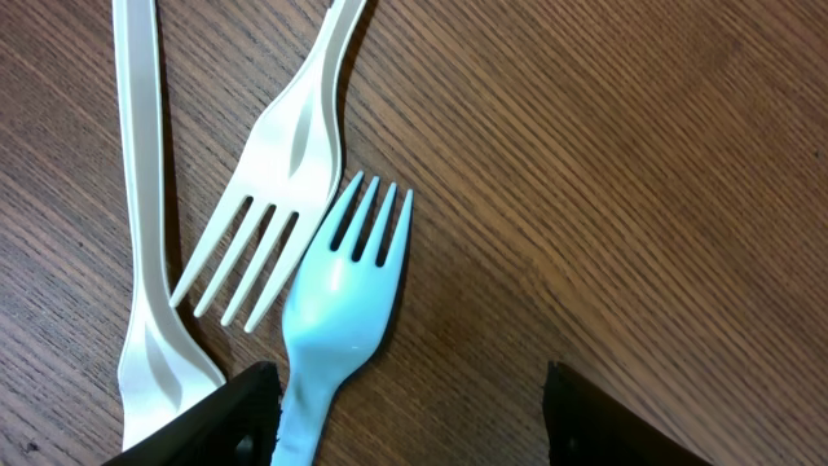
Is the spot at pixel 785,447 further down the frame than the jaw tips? Yes
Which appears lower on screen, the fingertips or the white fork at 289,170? The fingertips
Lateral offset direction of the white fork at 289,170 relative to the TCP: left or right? Left
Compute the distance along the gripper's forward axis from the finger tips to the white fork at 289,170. About 1.5 in
